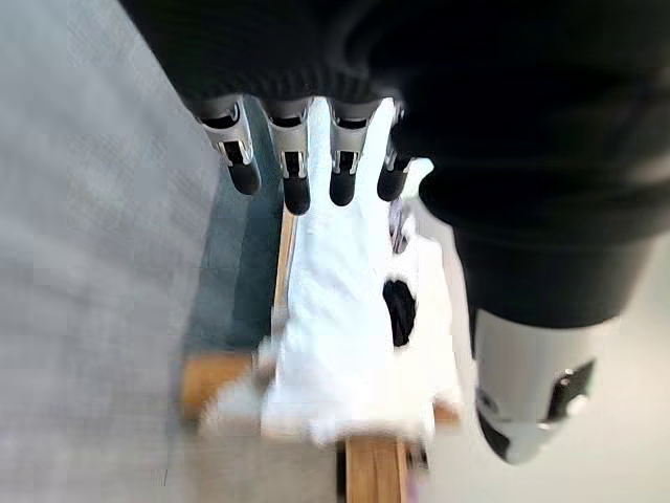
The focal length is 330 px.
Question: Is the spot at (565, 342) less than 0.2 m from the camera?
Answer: Yes.

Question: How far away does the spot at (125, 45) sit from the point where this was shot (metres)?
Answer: Approx. 0.710 m.

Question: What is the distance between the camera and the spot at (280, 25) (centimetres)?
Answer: Approx. 5.9 cm.

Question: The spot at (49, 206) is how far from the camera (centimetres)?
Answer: Approx. 56.8 cm.

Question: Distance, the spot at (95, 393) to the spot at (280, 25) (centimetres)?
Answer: Approx. 79.4 cm.

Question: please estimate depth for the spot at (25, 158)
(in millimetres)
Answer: Approx. 530 mm.

